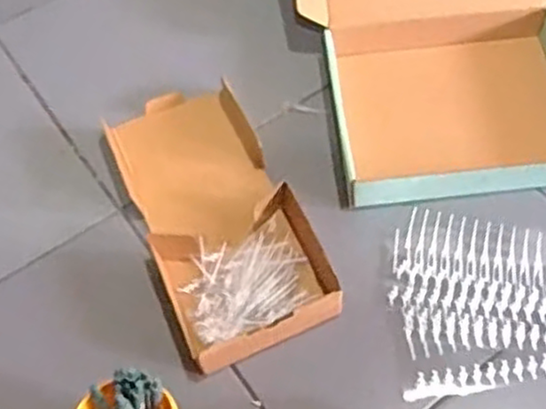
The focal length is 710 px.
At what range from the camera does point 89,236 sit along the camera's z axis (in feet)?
2.71

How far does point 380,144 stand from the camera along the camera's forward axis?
898mm

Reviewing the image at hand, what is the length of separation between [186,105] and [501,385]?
0.50 m

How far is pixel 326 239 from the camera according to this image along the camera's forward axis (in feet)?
2.60

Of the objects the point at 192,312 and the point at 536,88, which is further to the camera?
the point at 536,88

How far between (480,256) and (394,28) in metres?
0.33

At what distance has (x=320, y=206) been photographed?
81.2 centimetres

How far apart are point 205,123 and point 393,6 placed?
11.40 inches

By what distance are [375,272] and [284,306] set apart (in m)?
0.11

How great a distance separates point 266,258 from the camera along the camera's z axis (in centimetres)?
79.4

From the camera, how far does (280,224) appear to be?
0.81 meters

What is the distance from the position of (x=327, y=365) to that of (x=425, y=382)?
10.0 centimetres

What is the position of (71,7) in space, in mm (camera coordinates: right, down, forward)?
(-290, -285, 1037)

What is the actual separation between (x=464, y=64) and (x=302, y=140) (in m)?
0.24

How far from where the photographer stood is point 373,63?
2.998 feet

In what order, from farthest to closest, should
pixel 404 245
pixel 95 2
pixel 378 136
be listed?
pixel 95 2, pixel 378 136, pixel 404 245

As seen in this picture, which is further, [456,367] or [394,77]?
[394,77]

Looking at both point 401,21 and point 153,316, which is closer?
point 153,316

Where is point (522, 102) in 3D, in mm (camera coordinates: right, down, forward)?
(312, -128, 866)

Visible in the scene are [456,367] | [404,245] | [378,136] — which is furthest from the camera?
[378,136]

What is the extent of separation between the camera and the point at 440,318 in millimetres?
740

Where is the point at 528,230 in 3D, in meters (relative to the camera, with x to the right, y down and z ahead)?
(0.286, 0.029, 0.780)

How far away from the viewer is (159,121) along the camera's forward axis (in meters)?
0.90
